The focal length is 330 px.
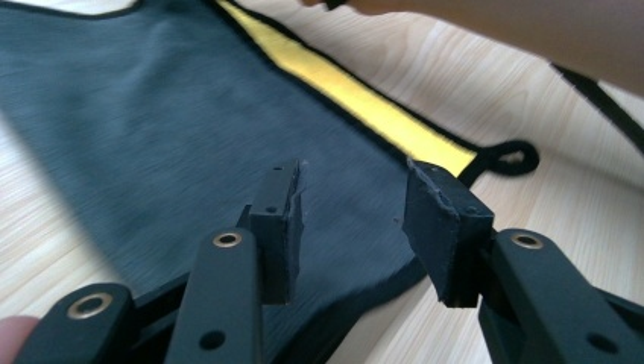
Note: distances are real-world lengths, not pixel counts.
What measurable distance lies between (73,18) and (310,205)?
24.9 cm

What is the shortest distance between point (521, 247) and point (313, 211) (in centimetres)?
12.2

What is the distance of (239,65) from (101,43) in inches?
4.05

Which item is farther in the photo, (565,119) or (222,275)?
(565,119)

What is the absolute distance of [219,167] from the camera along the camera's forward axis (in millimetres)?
190

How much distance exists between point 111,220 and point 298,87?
0.15 metres

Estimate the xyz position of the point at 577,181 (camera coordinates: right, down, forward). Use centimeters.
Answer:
(18.4, -0.1, 23.5)

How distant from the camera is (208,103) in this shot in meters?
0.22

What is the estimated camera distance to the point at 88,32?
250mm

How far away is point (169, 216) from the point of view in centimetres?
16.5

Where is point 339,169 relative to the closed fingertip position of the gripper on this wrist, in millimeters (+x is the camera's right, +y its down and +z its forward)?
(1, -16, 90)

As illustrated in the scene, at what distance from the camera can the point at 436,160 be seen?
220 millimetres

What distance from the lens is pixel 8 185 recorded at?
0.528 ft

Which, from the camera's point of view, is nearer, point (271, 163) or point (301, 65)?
point (271, 163)

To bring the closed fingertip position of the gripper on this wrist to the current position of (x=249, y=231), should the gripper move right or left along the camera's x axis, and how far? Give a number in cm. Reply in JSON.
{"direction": "left", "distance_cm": 2.6}

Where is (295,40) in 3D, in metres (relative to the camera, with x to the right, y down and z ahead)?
(-0.024, -0.127, 0.293)

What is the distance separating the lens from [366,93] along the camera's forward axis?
26.1 centimetres

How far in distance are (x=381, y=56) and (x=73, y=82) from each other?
0.24m

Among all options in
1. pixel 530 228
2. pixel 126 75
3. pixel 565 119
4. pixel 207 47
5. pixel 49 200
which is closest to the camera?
pixel 49 200

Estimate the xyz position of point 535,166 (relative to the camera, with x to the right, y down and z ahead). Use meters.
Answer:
(0.150, -0.011, 0.230)

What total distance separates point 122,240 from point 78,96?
114 millimetres

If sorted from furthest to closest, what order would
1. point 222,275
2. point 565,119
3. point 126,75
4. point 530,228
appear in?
point 565,119 → point 126,75 → point 530,228 → point 222,275

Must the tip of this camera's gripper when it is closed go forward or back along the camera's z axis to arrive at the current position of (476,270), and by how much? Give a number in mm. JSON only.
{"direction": "back", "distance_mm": 36}

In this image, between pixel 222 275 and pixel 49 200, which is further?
pixel 49 200

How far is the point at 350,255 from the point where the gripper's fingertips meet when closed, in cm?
6.2

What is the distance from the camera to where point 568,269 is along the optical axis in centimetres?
6.1

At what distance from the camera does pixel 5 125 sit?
0.18 m
